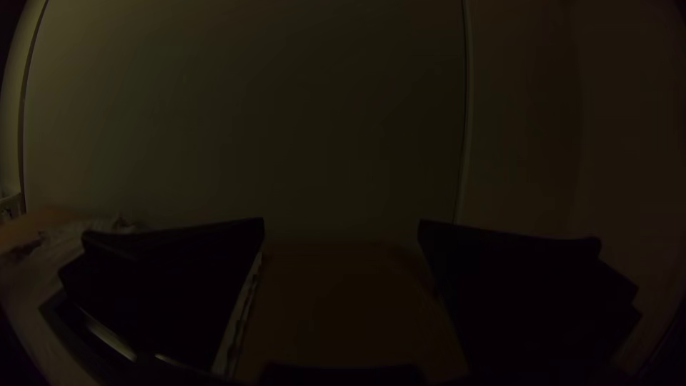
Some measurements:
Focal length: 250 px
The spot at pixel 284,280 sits 15.6 in from the camera.
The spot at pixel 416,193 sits 26.5 in from the camera.
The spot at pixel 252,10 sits 20.2 in from the camera.
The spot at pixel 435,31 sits 24.8 in from the camera.
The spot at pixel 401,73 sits 24.5 in from the camera.
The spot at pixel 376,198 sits 25.4 in from the camera.
